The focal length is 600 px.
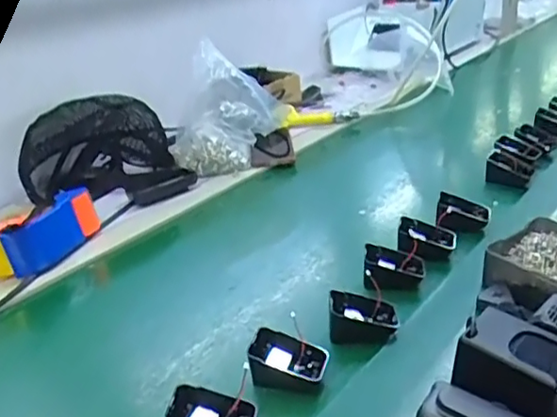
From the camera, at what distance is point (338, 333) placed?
0.590 m

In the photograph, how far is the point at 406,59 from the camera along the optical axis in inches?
57.78

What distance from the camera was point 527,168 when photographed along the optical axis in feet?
2.954

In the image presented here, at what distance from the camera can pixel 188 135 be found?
3.383 feet

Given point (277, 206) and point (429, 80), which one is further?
point (429, 80)

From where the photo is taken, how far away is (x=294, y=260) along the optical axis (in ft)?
2.462

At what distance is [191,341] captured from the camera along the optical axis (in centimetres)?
62.1

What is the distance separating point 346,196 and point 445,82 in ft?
1.366

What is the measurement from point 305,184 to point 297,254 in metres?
0.307

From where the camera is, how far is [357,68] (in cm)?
154.9

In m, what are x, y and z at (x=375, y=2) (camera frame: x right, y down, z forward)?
(0.268, -0.570, 1.626)

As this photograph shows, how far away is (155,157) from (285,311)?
19.94 inches

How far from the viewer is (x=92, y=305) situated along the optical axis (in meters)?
0.802

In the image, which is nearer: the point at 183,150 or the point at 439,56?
the point at 183,150

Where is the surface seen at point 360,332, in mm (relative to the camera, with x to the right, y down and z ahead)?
(80, 121, 585)

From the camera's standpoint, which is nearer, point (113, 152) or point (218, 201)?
point (218, 201)

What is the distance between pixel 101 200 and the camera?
0.992 metres

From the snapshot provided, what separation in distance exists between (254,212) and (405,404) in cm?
52.9

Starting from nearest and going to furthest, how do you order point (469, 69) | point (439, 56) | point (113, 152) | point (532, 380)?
point (532, 380) < point (113, 152) < point (439, 56) < point (469, 69)

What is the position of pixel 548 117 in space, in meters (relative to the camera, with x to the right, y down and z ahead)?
(0.491, -0.166, 1.071)

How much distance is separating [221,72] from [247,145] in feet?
0.421

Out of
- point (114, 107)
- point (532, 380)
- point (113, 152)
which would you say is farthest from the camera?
point (113, 152)

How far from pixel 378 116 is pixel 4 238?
758 millimetres
